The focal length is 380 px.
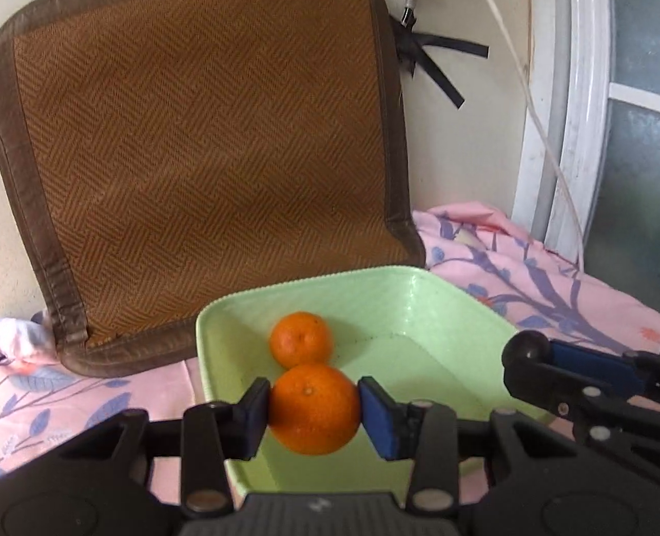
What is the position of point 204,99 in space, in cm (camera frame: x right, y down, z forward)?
(-10.4, -14.3, 28.7)

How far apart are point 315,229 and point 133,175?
186 mm

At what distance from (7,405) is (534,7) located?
77.9 centimetres

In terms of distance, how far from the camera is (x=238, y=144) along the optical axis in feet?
1.032

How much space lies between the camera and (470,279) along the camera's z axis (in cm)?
38.0

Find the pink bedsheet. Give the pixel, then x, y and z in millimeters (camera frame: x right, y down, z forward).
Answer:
[566, 298], at (248, 27, 345)

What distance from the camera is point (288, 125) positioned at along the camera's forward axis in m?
0.328

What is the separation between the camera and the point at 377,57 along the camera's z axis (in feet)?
1.110

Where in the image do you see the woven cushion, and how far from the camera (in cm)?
(202, 149), 30.2 cm

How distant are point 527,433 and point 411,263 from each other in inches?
12.51

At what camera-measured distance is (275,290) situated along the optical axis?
0.257 metres

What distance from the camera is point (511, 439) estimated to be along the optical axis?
7.6cm

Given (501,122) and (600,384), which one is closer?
(600,384)

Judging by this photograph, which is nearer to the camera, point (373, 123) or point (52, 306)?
point (52, 306)

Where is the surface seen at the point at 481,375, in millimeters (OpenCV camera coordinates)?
(98, 67, 226)

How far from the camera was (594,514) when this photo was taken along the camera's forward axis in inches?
1.74

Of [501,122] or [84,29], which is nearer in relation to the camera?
[84,29]

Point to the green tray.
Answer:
[439,314]

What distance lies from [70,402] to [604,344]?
17.26 inches

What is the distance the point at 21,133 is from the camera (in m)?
0.222
